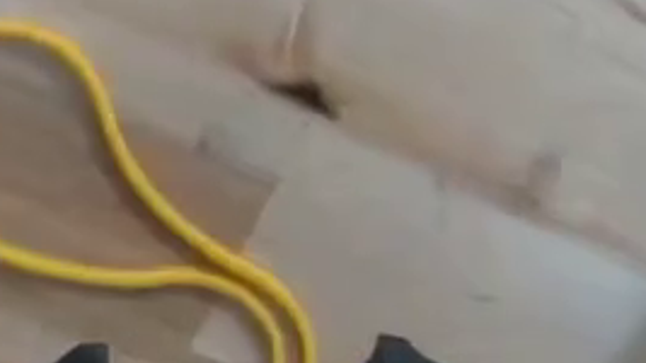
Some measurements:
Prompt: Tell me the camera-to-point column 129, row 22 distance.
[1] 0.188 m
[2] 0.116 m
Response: 2

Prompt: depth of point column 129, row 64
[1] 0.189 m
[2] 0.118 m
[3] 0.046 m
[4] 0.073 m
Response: 2

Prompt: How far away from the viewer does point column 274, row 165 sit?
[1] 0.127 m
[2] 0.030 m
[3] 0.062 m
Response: 1

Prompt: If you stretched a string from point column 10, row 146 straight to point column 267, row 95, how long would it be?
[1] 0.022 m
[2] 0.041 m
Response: 2

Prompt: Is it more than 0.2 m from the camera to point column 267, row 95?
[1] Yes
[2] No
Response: 2

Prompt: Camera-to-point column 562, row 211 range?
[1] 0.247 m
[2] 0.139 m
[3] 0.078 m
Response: 2

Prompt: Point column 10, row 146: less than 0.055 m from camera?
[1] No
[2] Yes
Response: 1

